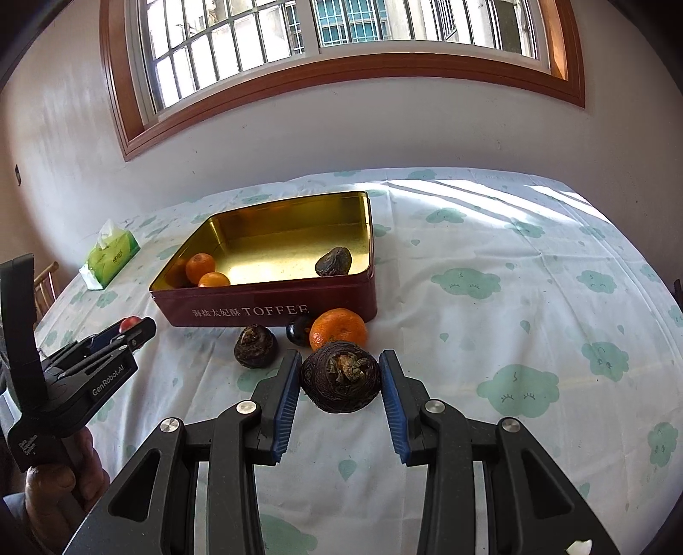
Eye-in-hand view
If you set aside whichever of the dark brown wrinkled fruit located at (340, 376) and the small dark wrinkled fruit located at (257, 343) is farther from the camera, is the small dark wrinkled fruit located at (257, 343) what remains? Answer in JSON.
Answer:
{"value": "no"}
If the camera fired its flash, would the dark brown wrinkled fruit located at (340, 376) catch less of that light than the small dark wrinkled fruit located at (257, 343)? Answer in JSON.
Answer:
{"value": "no"}
